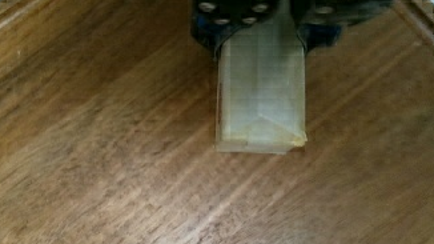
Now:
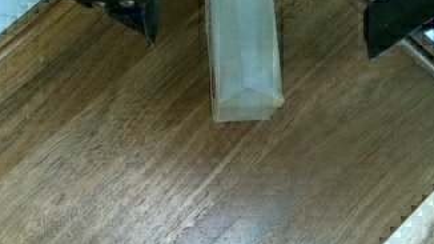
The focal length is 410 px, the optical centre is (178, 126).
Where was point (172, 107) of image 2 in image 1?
[169, 127]
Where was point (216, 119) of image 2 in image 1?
[220, 149]
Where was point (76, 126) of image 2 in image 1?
[51, 139]
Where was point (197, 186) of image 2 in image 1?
[190, 229]
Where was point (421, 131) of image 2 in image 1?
out of view
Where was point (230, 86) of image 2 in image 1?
[242, 115]
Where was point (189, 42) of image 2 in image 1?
[198, 48]
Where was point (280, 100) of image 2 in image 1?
[301, 138]
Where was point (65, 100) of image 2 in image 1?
[42, 106]
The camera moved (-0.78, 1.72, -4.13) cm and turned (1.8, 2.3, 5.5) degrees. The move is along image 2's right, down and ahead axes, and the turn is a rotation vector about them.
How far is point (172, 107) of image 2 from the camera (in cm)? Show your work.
Same point in image 1: (169, 127)
Lens distortion: small
With the camera's turn undone = (169, 127) rotated by (-1.8, -2.3, -5.5) degrees = (153, 142)
Disparity in y = 142 − 107 = 35 px
Pixels from centre = 142 − 126 = 16 px
Depth = (focal length × move down − pixels from centre × move ahead) ÷ disparity = (410 × 1.72 − 16 × (-4.13)) ÷ 35 = (705.2 − (-66.08)) ÷ 35 = 771.28 ÷ 35 = 22.0 cm
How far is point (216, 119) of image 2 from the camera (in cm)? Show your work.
Same point in image 1: (220, 149)
Lens distortion: small
With the camera's turn undone = (220, 149) rotated by (-1.8, -2.3, -5.5) degrees = (206, 158)
Disparity in y = 158 − 119 = 39 px
Pixels from centre = 158 − 126 = 32 px
Depth = (focal length × move down − pixels from centre × move ahead) ÷ disparity = (410 × 1.72 − 32 × (-4.13)) ÷ 39 = (705.2 − (-132.16)) ÷ 39 = 837.36 ÷ 39 = 21.5 cm
